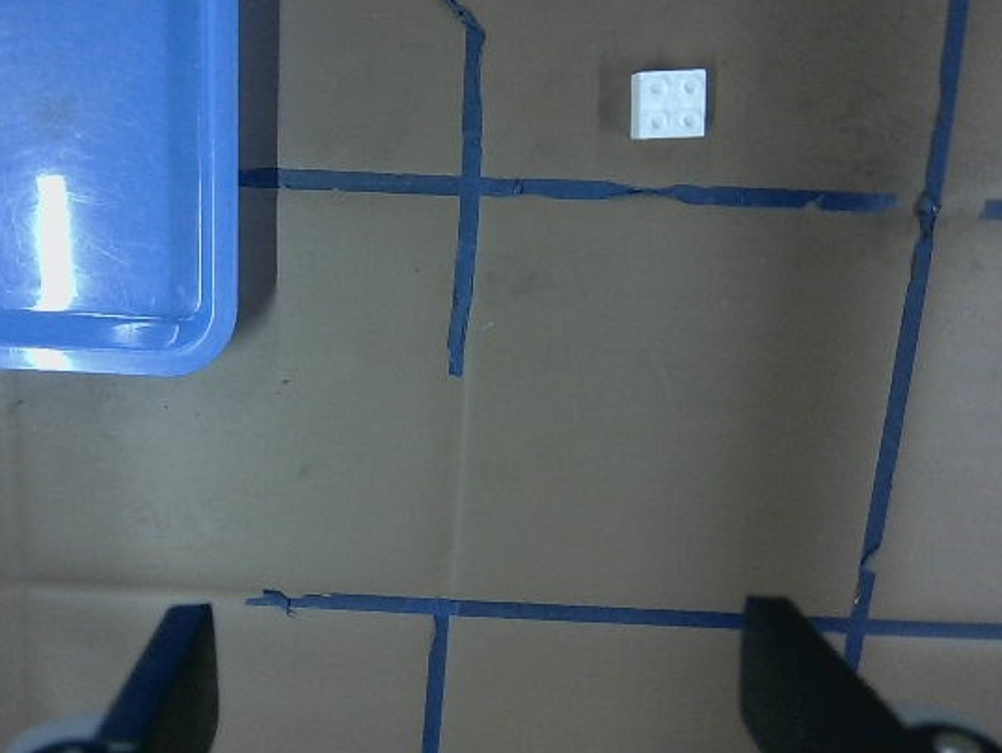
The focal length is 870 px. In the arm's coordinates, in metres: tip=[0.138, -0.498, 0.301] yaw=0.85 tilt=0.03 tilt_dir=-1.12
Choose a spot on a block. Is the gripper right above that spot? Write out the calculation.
Block: at (669, 110)
Going straight down, the gripper lands at: (440, 335)
Gap right in the picture ≈ 0.112 m
Gap up in the picture ≈ 0.112 m
Picture right, in the arm's axes = (cos(yaw), sin(yaw)) = (cos(0.85), sin(0.85)) = (0.660, 0.751)
Picture up, in the arm's axes = (-sin(yaw), cos(yaw)) = (-0.751, 0.660)
Move = gap right × picture right + gap up × picture up = 0.112 × (0.660, 0.751) + 0.112 × (-0.751, 0.660) = (-0.010, 0.158) m
New position = tip + move = (0.138, -0.498) + (-0.010, 0.158) = (0.128, -0.340) m
Length of the move = √((-0.010)² + 0.158²) = 0.158 m
Lined up (within 0.02 m)? 0.158 ≥ 0.02, so no
